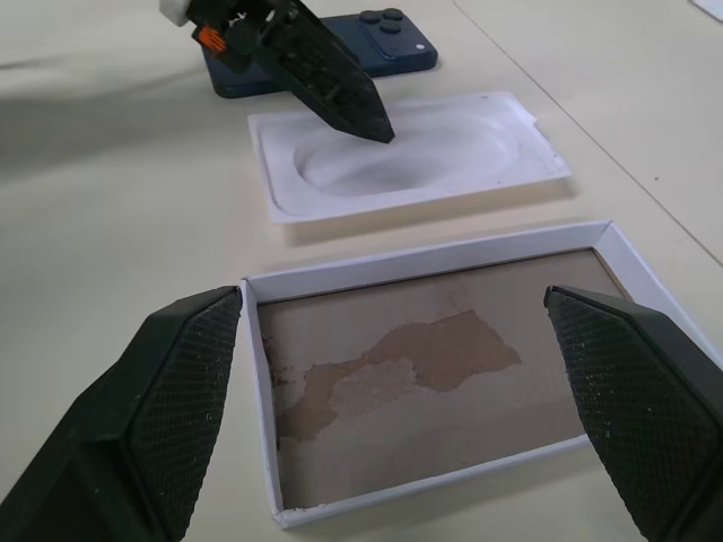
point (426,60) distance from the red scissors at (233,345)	not in the image
point (390,70)-point (148,322) closer to camera	point (148,322)
pixel of the white box	(440,372)
real distance point (207,386) to point (662,440)	73 mm
